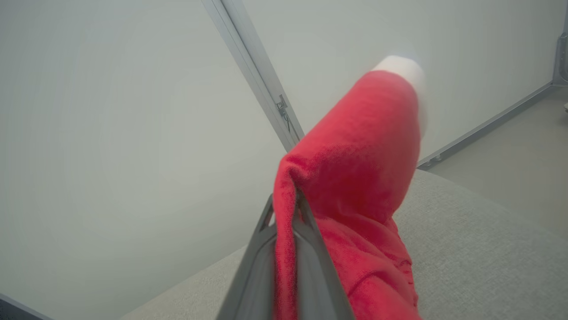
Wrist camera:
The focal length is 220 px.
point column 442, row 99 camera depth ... 60.1 cm
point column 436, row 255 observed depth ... 24.2 cm
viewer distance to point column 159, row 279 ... 69.3 cm
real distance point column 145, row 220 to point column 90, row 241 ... 16.7 cm
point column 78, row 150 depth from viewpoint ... 49.2 cm
